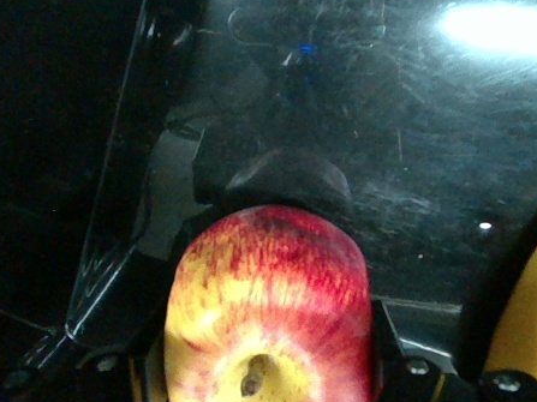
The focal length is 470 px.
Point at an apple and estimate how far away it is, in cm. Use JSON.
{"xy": [267, 327], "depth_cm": 12.7}
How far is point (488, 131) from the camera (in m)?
0.172
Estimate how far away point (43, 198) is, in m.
0.185
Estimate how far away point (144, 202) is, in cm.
18.4
